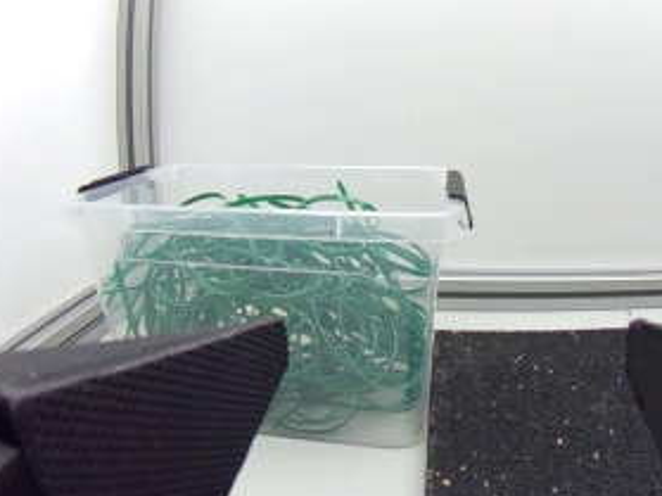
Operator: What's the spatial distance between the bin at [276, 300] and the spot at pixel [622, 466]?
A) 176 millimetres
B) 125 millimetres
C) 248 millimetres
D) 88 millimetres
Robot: C) 248 millimetres
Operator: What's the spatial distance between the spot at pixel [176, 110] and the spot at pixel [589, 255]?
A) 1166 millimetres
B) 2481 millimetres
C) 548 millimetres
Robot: C) 548 millimetres
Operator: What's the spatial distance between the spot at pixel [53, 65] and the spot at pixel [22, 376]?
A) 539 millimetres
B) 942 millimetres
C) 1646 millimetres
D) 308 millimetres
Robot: A) 539 millimetres
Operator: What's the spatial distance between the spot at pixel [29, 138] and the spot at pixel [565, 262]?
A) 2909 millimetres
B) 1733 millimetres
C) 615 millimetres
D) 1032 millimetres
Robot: C) 615 millimetres
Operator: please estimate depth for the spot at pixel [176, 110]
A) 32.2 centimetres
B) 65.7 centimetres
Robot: B) 65.7 centimetres
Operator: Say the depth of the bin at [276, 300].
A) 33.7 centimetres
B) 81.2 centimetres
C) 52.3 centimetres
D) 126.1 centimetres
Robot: A) 33.7 centimetres
